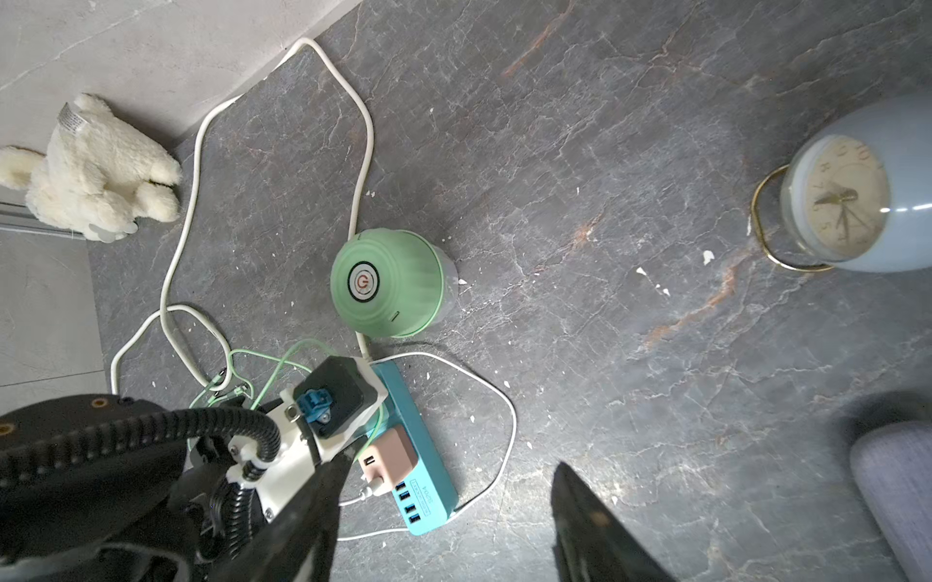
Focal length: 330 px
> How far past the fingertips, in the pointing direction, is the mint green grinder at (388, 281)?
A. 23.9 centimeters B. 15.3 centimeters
B. 15.3 centimeters
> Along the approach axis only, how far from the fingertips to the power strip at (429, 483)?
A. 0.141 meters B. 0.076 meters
A. 0.141 meters
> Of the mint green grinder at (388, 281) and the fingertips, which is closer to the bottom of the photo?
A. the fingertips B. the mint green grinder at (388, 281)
A. the fingertips
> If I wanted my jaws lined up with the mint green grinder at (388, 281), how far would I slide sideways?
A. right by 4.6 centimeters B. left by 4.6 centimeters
B. left by 4.6 centimeters
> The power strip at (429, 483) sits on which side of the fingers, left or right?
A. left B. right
A. left
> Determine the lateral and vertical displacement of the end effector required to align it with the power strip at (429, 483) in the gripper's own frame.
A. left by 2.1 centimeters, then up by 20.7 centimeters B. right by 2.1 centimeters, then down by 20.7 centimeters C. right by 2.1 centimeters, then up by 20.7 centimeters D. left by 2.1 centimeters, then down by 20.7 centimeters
D. left by 2.1 centimeters, then down by 20.7 centimeters
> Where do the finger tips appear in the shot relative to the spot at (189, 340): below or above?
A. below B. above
A. below
